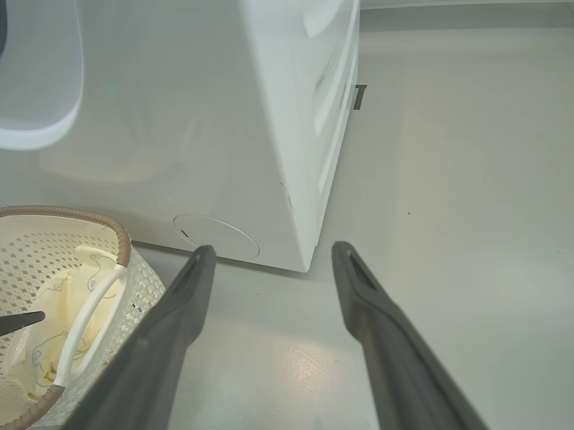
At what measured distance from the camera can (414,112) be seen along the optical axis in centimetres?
51.5

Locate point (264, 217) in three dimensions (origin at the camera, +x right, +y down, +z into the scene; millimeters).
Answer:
(-20, 2, 262)

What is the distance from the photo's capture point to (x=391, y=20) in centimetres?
67.0

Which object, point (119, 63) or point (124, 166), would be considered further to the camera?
point (124, 166)

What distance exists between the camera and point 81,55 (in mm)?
164

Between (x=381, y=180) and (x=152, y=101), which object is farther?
(x=381, y=180)

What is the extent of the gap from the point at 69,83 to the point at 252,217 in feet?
0.576

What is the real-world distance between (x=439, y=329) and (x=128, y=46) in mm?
369

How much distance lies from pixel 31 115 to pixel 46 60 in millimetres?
90

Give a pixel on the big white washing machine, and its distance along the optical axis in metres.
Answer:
[227, 119], 0.176 metres

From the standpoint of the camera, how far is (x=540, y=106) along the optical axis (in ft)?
1.544

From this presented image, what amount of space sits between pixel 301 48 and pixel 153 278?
292 millimetres

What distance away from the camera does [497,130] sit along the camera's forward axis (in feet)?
1.510

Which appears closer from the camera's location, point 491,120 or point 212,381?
point 212,381

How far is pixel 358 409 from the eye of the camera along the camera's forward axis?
0.289m

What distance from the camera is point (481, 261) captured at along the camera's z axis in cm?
35.3

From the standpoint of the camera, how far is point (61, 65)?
0.196 m

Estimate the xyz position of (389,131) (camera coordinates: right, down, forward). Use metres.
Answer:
(0.175, -0.143, 0.501)
